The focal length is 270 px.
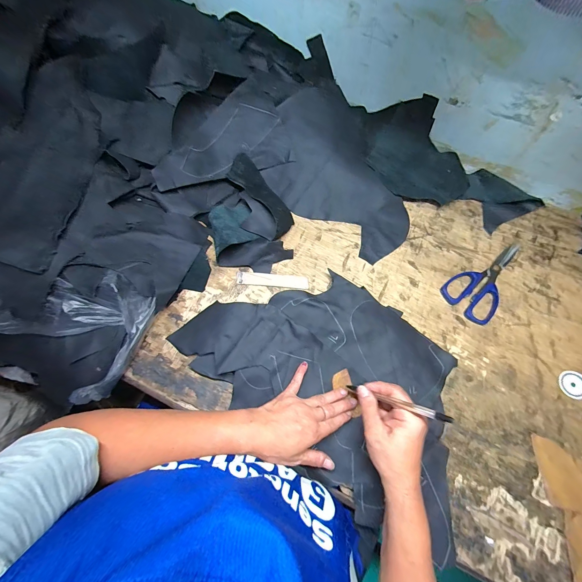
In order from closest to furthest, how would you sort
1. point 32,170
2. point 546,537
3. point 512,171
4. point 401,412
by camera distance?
1. point 401,412
2. point 546,537
3. point 32,170
4. point 512,171

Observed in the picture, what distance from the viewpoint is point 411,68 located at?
0.459m

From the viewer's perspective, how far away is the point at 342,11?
0.434m

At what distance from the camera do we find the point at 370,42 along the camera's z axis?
45.2 centimetres

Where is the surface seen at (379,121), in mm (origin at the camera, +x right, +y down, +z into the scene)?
(174, -333, 535)

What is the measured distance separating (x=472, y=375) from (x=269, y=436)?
1.053 ft

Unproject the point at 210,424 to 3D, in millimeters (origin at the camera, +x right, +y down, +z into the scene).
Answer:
(-93, 155, 316)

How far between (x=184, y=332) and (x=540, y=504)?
54.9 cm

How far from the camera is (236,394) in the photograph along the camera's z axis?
1.291ft

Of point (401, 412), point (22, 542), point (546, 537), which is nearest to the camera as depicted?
point (22, 542)

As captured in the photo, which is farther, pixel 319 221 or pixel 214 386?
pixel 319 221

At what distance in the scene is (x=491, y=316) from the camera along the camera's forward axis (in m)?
0.446

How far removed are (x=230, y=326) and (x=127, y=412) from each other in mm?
164

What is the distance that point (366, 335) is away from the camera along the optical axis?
0.414m

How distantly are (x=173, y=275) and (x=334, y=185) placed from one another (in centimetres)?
31.4

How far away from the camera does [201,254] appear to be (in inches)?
18.62

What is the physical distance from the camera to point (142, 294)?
415 mm

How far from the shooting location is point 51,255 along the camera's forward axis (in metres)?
0.369

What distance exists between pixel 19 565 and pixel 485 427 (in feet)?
1.641

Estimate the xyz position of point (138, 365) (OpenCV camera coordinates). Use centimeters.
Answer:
(-23.0, 11.2, 41.1)

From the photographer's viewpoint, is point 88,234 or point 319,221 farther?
point 319,221

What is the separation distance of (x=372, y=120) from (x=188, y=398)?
1.948 feet
